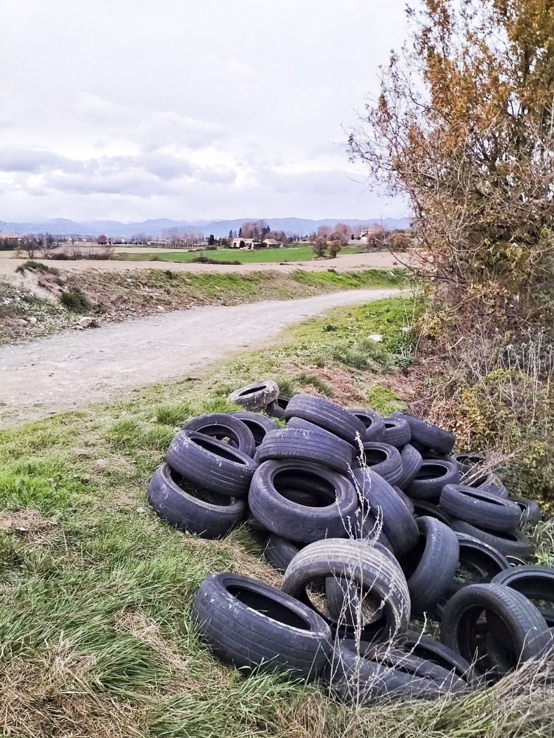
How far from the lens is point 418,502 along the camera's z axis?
22.1 feet

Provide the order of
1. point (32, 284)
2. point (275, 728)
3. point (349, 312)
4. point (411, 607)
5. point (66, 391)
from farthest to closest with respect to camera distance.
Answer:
1. point (349, 312)
2. point (32, 284)
3. point (66, 391)
4. point (411, 607)
5. point (275, 728)

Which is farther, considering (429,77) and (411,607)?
(429,77)

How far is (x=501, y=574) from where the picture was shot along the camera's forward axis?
4.92 m

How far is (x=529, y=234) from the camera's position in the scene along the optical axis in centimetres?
1035

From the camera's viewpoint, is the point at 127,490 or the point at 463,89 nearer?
the point at 127,490

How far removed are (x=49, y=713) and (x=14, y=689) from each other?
24 centimetres

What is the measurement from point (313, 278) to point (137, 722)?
3381 cm

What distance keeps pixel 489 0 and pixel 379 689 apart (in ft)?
45.1

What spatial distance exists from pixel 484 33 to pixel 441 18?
1229mm

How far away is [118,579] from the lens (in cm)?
386

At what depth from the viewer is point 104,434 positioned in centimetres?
636

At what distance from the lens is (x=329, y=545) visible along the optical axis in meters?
4.18

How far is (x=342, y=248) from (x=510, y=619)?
193 ft

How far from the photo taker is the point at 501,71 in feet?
36.4

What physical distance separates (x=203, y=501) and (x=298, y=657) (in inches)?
87.2

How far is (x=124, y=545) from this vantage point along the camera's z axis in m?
4.31

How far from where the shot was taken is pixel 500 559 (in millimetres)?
5448

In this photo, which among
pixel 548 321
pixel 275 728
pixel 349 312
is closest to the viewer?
pixel 275 728

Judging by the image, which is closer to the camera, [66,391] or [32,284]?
[66,391]

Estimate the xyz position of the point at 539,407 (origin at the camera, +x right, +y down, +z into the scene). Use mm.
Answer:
(4350, 643, 8498)

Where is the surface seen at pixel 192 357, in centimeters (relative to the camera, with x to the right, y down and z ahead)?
(-191, -26, 1160)

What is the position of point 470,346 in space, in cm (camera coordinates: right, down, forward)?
(398, -47, 1051)
